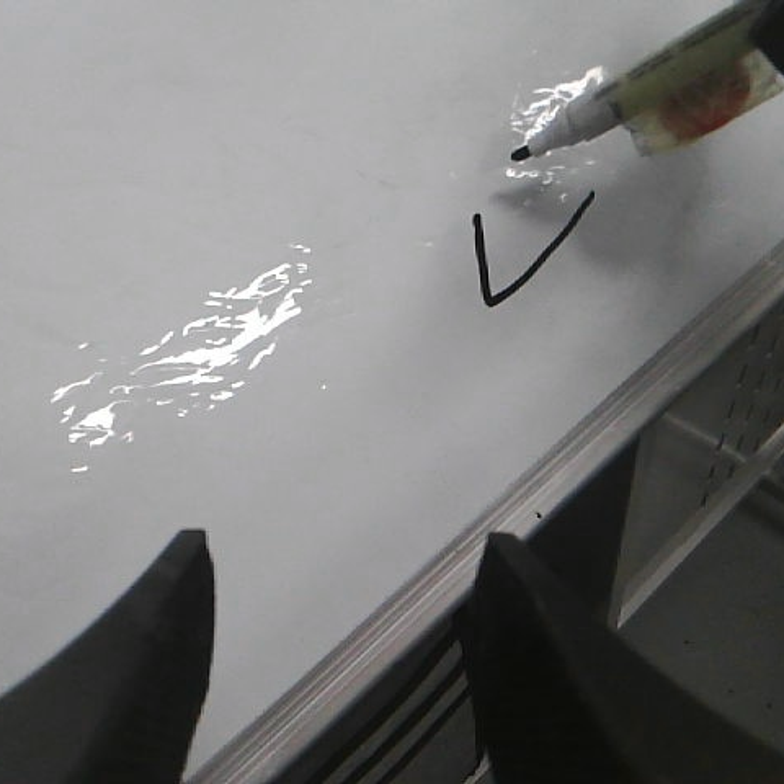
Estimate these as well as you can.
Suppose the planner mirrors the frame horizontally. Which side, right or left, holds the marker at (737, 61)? left
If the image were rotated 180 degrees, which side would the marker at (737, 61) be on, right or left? left
